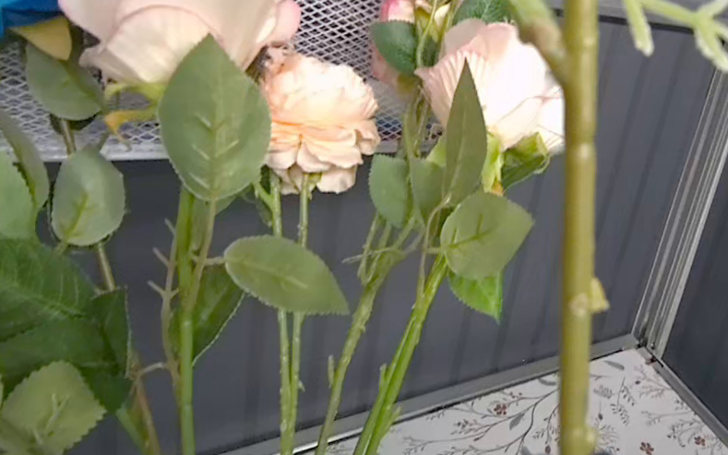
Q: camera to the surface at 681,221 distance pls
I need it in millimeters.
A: Estimated at 777 mm.
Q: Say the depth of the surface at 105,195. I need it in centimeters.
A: Looks like 31.0 cm.
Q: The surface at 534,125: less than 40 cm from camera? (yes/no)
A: Yes
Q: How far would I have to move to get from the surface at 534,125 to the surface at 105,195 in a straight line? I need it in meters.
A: I'd say 0.190 m.
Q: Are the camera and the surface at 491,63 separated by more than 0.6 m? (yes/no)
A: No
